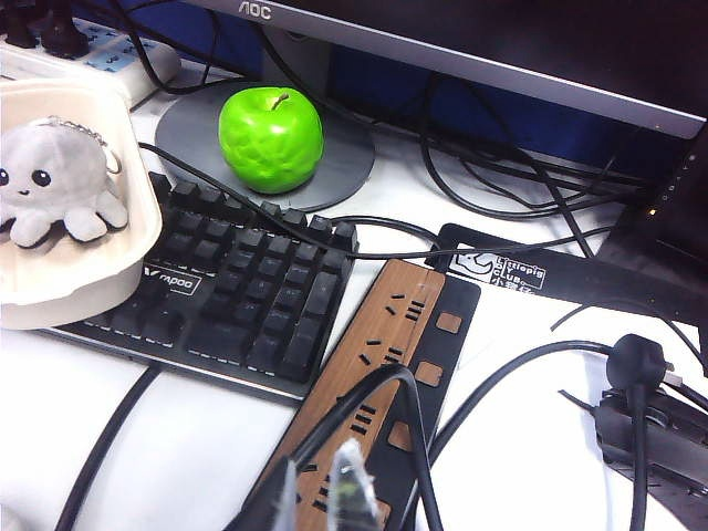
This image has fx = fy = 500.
> How far forward, along the gripper's axis, is the green apple at (271,137) from the tips of the jaws in centimeters? Return JSON.
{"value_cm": 29.3}
> Gripper needs to go left or right to reach the wood-faced power strip at (373,329)? Return JSON.
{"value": "right"}
> The green apple at (271,137) right of the gripper? Return JSON.
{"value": false}
> Say the depth of the wood-faced power strip at (373,329). I need it in centimeters. Return JSON.
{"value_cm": 31.2}
